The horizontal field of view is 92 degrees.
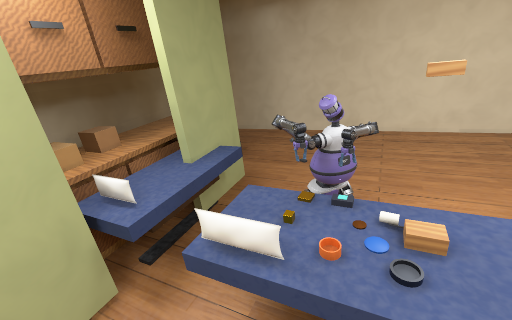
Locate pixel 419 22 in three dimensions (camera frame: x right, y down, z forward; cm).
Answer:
(286.3, -240.8, 434.0)

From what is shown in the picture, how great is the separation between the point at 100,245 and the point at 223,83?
7.677ft

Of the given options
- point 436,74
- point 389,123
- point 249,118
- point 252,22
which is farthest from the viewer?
point 249,118

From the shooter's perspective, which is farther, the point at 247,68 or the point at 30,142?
the point at 247,68

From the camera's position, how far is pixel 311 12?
5010 millimetres

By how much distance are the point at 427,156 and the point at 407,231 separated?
3.324 meters

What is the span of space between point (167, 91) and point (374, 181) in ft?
9.458

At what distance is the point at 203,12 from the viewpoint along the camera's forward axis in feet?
9.338

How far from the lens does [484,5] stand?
154.16 inches

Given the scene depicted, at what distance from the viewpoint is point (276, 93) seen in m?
6.015

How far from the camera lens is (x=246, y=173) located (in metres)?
4.162

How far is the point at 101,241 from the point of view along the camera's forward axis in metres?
2.527

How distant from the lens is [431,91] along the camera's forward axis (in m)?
4.651

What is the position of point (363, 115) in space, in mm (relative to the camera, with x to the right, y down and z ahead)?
(2317, -959, 5342)

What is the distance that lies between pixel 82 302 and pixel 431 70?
8.852 feet

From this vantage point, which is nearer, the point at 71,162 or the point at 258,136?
the point at 71,162

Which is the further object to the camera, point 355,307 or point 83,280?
point 83,280

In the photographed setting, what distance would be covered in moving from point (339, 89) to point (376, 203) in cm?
419.9

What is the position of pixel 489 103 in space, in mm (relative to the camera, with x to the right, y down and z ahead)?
(4101, -992, 4353)

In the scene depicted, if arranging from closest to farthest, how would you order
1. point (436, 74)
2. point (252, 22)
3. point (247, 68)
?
point (436, 74) < point (252, 22) < point (247, 68)

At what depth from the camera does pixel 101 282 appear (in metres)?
2.001

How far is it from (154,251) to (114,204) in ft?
2.347

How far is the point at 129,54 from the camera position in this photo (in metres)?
2.780
